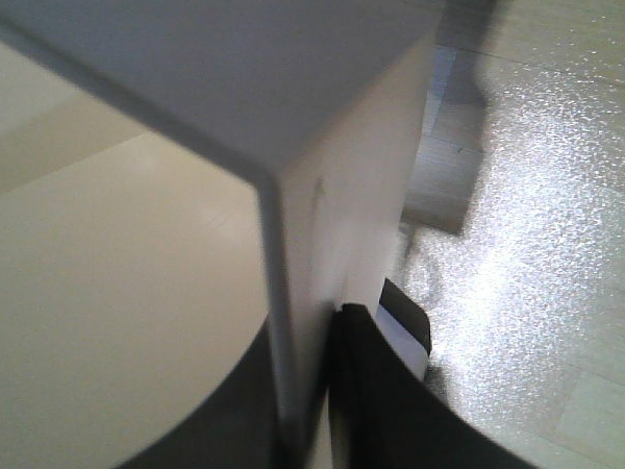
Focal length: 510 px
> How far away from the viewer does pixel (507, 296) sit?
74.7 cm
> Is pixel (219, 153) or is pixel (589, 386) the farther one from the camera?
pixel (589, 386)
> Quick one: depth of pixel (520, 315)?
74.6 cm
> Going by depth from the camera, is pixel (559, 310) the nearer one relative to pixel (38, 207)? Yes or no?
no
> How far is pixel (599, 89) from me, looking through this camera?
66.3 cm
